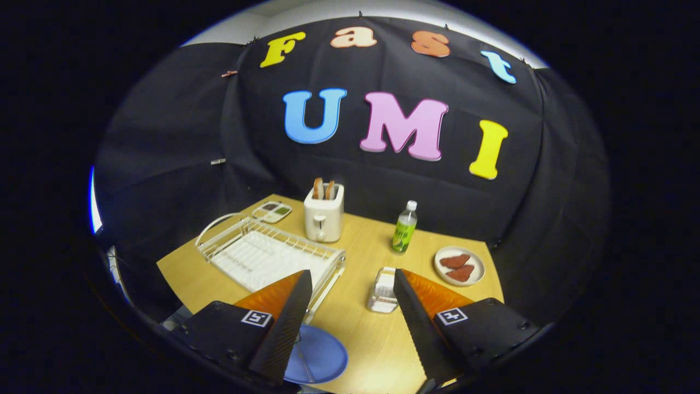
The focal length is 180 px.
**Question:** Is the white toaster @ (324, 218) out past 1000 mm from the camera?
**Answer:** No.

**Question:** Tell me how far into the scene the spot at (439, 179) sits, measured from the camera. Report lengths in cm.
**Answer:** 69.3

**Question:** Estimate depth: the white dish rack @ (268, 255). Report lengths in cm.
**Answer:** 48.4

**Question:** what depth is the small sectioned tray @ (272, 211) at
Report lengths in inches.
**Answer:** 28.7

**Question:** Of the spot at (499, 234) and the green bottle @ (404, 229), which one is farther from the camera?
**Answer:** spot at (499, 234)

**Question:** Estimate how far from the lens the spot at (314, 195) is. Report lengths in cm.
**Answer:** 59.7

